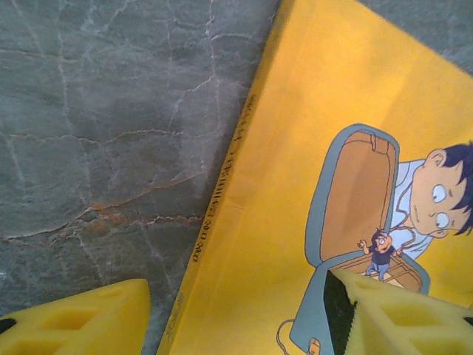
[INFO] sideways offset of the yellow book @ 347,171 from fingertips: right 1.6 inches
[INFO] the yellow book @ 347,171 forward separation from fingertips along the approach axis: 1.0 inches
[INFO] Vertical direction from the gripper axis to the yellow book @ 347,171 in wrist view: up
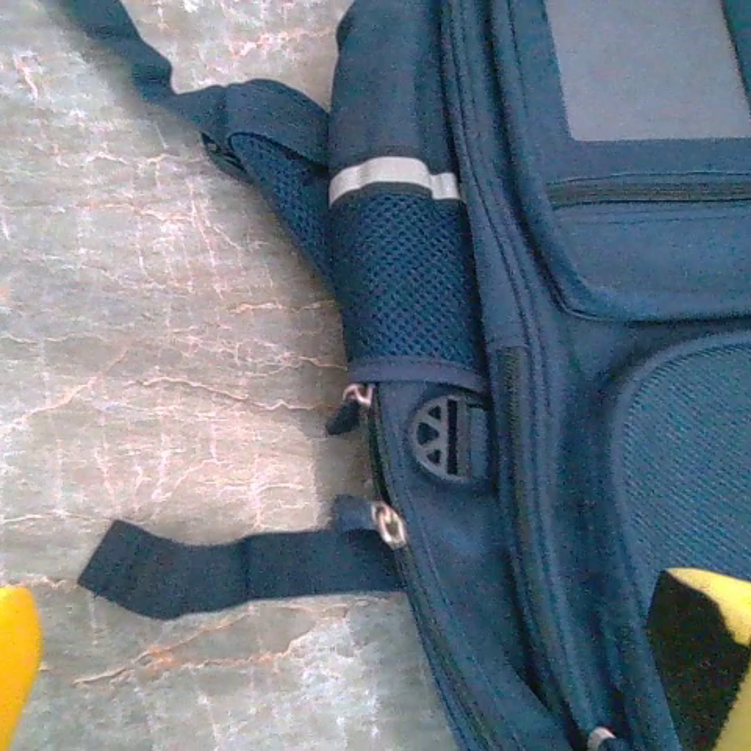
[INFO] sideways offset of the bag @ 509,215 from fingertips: right 2.2 inches
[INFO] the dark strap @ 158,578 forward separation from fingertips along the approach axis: 3.6 inches
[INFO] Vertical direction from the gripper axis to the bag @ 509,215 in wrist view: up
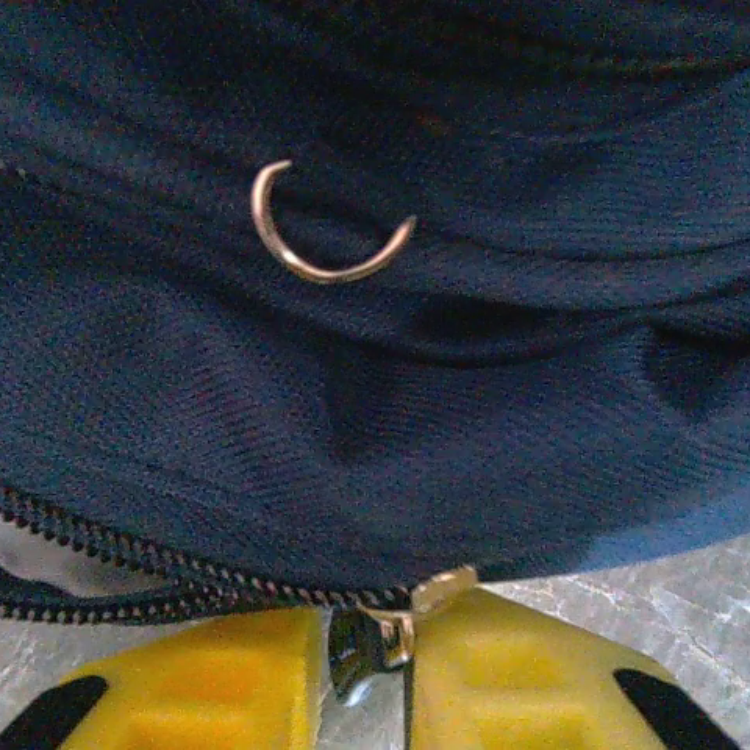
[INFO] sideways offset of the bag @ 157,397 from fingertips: left 0.9 inches
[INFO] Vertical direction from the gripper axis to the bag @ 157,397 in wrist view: up
